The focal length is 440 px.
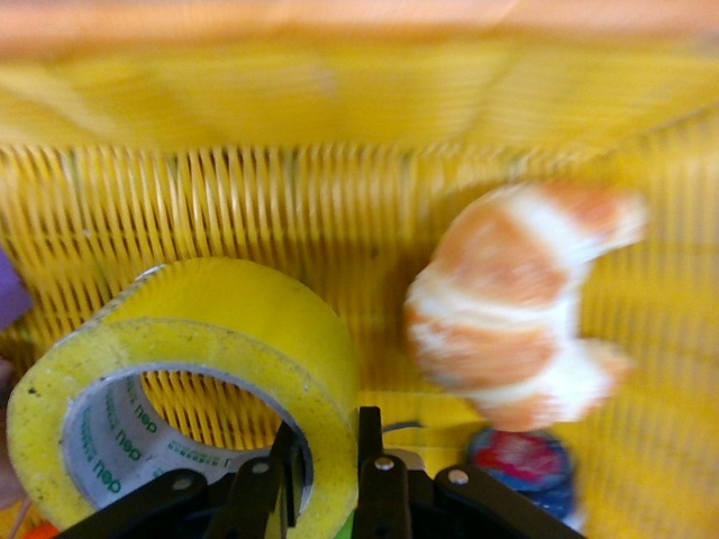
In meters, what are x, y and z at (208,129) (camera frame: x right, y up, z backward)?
(-0.050, 0.046, -0.142)

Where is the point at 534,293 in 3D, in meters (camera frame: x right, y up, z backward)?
(0.052, -0.007, -0.132)

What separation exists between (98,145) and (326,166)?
0.09 m

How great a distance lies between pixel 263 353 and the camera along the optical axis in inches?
4.68

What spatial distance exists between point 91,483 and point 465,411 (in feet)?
0.50

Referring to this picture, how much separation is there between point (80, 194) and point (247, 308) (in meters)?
0.10

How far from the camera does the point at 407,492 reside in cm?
10.3

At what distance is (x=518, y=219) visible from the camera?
129mm

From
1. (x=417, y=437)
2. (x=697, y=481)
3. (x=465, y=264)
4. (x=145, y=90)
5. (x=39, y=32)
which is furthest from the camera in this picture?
(x=417, y=437)

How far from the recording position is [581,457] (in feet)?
0.66

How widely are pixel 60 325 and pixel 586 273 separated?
22.8cm

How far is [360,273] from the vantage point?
0.18 metres

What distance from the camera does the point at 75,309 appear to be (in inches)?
7.53

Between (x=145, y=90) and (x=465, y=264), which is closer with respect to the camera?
(x=145, y=90)

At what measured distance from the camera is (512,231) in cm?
13.0

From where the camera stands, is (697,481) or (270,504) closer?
(270,504)

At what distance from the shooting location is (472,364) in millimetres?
140

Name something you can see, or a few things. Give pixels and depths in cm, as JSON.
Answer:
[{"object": "small blue-topped can", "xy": [527, 463], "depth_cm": 18.2}]
